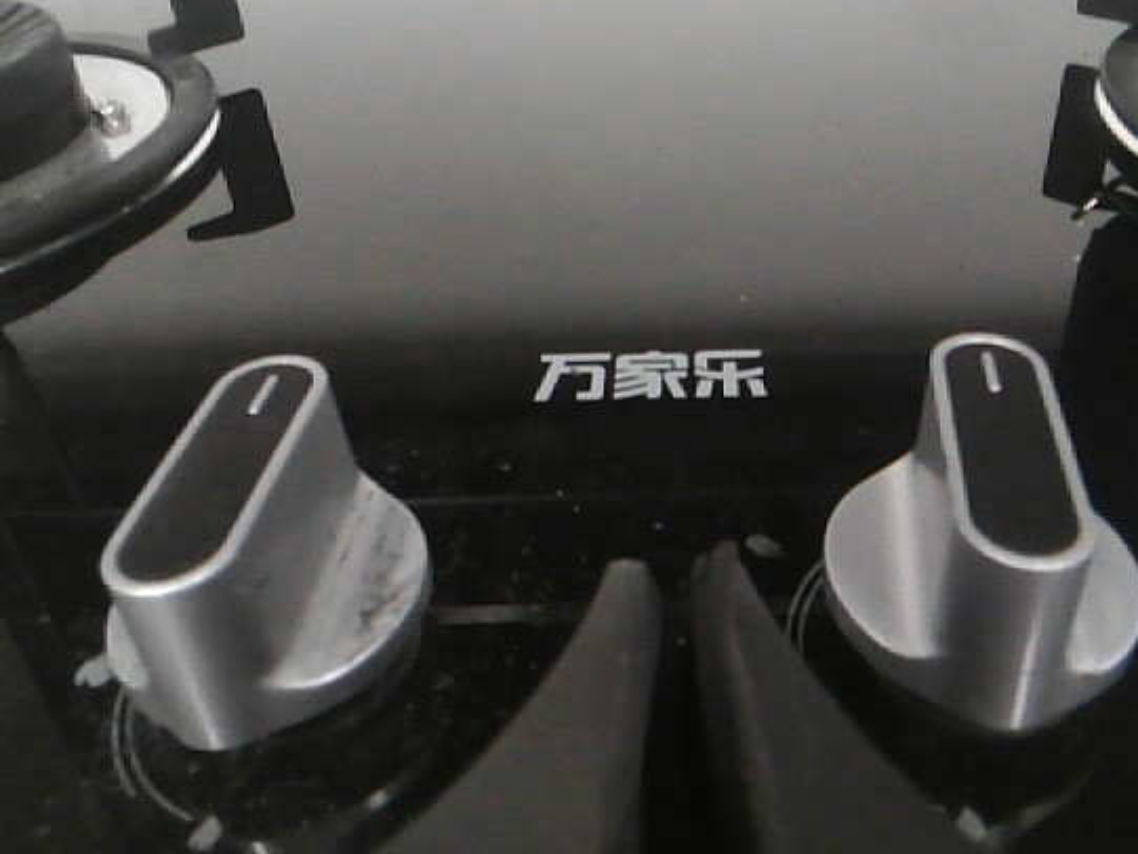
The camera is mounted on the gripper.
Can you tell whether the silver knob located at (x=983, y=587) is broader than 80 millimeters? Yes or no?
No.
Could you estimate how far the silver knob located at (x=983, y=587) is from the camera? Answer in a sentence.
The picture puts the silver knob located at (x=983, y=587) at a depth of 123 millimeters.
